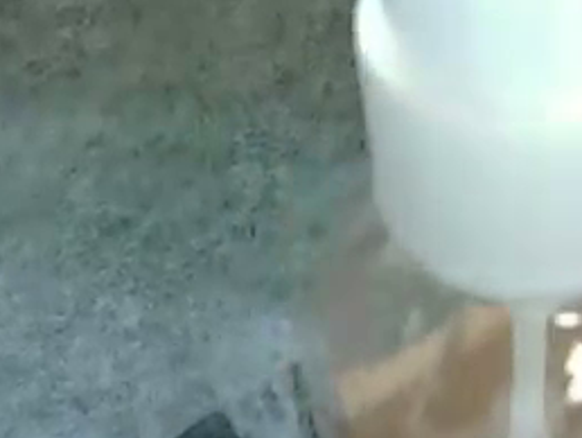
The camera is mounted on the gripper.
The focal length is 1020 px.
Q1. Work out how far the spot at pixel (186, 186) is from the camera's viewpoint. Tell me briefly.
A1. I'd estimate 23.7 cm.

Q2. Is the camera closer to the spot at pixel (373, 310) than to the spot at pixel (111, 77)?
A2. Yep.

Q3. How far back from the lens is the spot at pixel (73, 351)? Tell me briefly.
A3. The spot at pixel (73, 351) sits about 21.2 cm away.

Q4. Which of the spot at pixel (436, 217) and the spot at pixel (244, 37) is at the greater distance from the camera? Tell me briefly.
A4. The spot at pixel (244, 37), by depth.

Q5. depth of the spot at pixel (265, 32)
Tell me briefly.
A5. The camera is 27.1 cm from the spot at pixel (265, 32).

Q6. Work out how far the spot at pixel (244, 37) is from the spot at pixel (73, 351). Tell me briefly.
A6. About 10.1 cm apart.

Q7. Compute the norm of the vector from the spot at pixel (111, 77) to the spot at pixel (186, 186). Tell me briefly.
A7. Somewhere around 4.9 cm.

